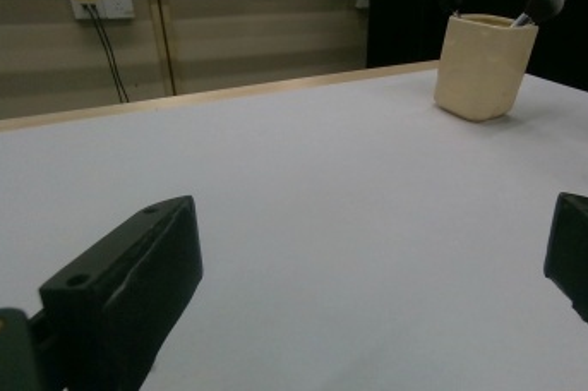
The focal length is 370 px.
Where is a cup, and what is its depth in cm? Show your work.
Location: (486, 47)
Endpoints: (441, 56), (522, 78)
Span in the image = √((522 - 441)² + (78 - 56)²) = 84 px
Real span ≈ 9.8 cm
Distance from the camera = focal length · real span / span in the image = 370 · 9.8 / 84 = 43.2 cm
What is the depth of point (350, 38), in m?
1.806
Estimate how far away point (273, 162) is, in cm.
33.7
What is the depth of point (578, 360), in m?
0.188
